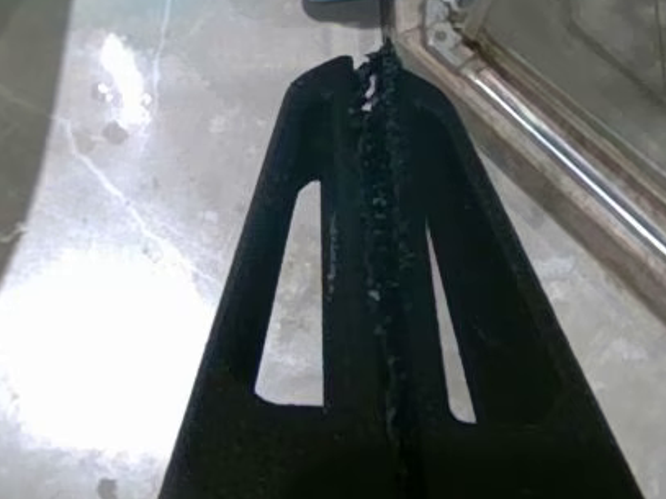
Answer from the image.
> Give the depth of the point at (514,151) relative to the camera.
69.9 cm
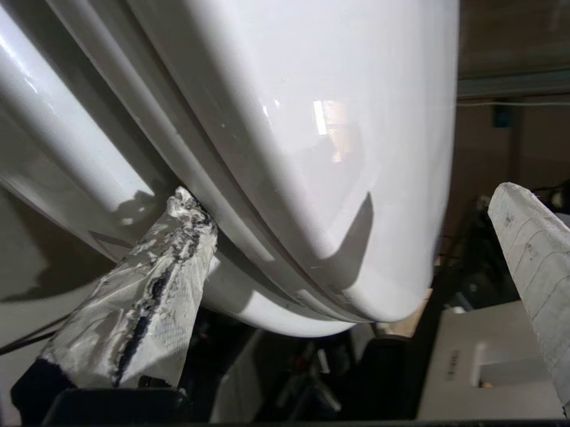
> Give the depth of the point at (542,68) relative to the camera.
121.1 cm
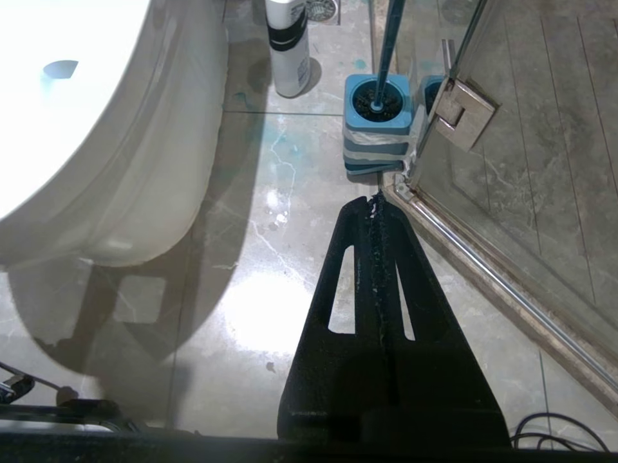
> Give the depth of the point at (609,440) relative to the camera.
58.0 cm
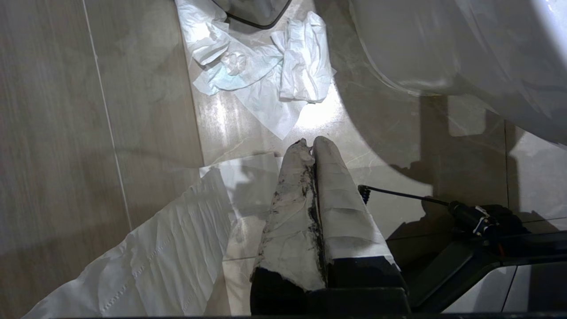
> Give the depth of the point at (506,231) relative to the camera.
43.9 cm
